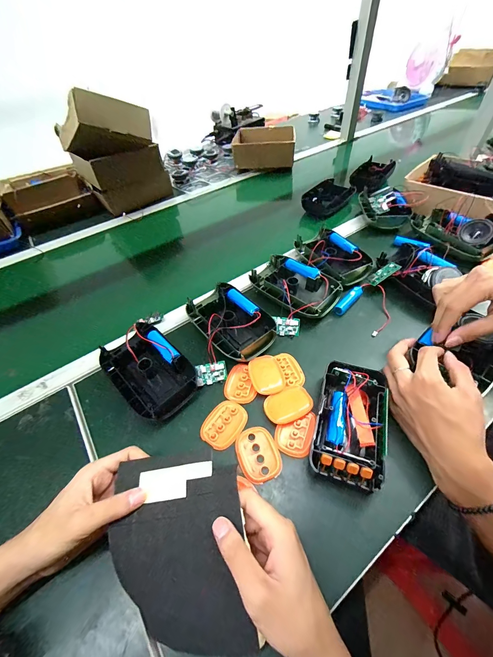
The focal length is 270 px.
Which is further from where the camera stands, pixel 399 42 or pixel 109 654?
pixel 399 42

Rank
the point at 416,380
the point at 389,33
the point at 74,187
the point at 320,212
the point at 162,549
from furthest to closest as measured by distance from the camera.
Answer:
the point at 389,33, the point at 74,187, the point at 320,212, the point at 416,380, the point at 162,549

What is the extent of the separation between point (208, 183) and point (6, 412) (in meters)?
0.791

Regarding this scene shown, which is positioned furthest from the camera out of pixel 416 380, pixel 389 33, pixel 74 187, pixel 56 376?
pixel 389 33

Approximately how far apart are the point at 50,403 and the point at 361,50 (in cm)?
127.4

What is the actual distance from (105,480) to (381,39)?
2.232 m

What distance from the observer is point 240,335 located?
0.482 metres

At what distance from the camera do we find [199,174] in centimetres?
92.2

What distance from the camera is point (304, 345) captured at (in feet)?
1.450

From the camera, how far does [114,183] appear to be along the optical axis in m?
0.738

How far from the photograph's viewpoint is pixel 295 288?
1.674ft

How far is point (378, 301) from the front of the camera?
1.596 feet

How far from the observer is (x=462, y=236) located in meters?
0.536

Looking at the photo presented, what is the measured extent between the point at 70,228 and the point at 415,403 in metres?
0.884

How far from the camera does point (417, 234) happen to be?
0.588 meters

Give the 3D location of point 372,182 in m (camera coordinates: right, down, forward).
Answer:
(0.357, -0.413, 0.771)

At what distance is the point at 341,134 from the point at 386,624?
1584 millimetres

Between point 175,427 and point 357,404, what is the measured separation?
0.235 meters

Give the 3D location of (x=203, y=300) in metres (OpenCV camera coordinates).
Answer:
(-0.077, -0.050, 0.490)

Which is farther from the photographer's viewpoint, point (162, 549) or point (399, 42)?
point (399, 42)

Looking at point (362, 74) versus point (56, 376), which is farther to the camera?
point (362, 74)

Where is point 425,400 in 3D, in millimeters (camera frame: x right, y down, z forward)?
(197, 79, 300)

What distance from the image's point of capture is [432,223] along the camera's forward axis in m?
0.570
